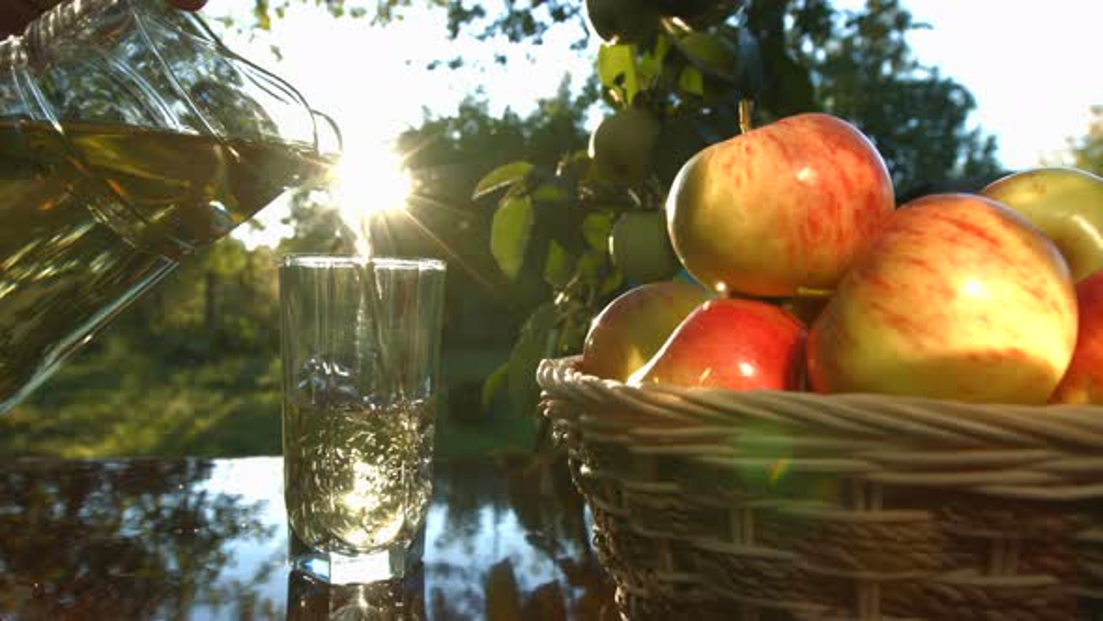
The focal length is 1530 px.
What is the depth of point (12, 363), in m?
0.538
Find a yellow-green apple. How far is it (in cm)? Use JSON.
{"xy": [950, 309], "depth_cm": 48.0}
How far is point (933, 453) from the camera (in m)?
0.423
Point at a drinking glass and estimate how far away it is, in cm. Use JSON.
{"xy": [359, 408], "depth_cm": 56.6}
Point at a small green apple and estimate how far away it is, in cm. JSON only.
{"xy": [636, 326], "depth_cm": 56.5}
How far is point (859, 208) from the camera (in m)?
0.551
